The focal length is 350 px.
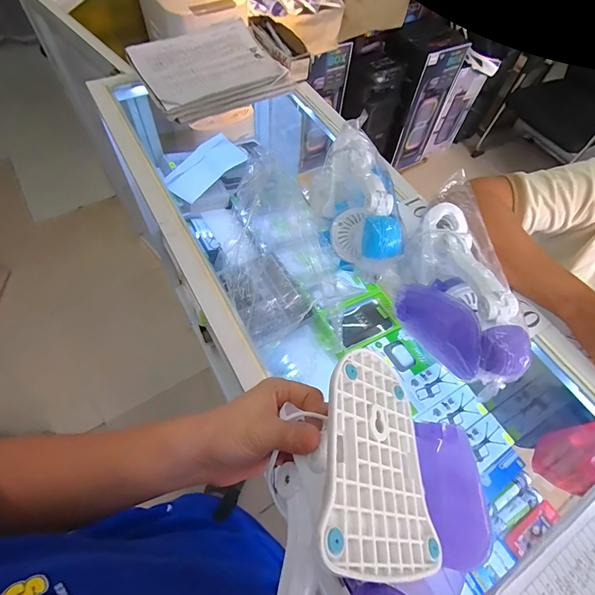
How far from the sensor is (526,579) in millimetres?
324

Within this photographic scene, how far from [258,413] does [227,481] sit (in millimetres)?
69

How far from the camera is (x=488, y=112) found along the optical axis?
2.38 m

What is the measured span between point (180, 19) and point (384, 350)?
1.35 metres

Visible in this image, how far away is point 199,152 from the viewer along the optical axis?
876 mm

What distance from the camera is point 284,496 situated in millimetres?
265

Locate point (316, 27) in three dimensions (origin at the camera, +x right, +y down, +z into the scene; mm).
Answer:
(86, -1201, 1562)

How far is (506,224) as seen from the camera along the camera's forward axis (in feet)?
1.65

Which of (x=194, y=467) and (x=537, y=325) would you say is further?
(x=537, y=325)

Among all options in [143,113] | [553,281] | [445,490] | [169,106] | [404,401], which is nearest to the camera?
[404,401]

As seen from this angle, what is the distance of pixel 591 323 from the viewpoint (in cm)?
45.8

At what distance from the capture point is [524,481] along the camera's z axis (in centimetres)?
62.6

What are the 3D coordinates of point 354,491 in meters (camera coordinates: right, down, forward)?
(0.034, 0.116, 0.210)

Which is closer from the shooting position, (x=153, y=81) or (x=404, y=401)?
(x=404, y=401)

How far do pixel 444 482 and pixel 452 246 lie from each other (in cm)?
26.0

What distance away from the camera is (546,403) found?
652mm

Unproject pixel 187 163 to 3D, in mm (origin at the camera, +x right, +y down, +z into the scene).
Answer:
(-272, -332, 865)

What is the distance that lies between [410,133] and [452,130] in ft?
1.45

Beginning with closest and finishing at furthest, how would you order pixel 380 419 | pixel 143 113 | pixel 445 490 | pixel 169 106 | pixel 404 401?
pixel 380 419 < pixel 404 401 < pixel 445 490 < pixel 169 106 < pixel 143 113

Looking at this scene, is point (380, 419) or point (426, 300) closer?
point (380, 419)

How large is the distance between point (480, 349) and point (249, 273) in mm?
512

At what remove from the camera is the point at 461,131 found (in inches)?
95.56

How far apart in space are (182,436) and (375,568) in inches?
6.62
